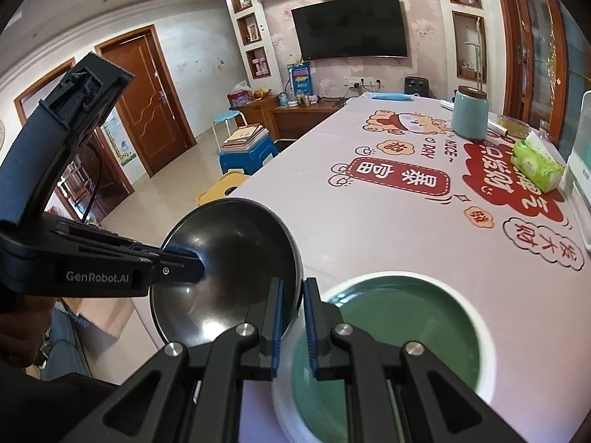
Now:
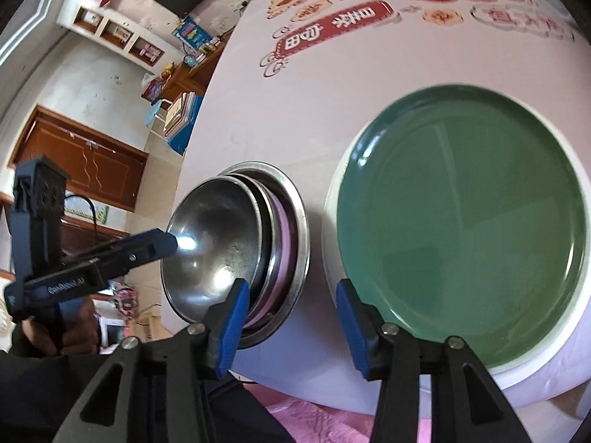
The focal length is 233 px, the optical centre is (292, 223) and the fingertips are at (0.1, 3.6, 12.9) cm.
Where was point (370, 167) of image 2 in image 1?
[342, 309]
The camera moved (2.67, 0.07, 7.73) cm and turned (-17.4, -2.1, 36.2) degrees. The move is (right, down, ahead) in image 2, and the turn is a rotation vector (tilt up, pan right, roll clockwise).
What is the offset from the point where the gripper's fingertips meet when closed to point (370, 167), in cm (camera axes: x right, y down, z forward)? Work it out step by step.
Match in image 1: (342, 309)
Lens distortion: too large to triangulate
Depth by eye ≈ 13.7 cm
Right of the camera ≈ 4.9 cm
Down from the camera ≈ -3.5 cm
Offset = (right, down, depth) - fingertips = (4.9, -3.5, 13.7) - (0.1, 3.6, 12.9) = (4.8, -7.1, 0.8) cm
If I closed now, would that point be between the fingertips? no
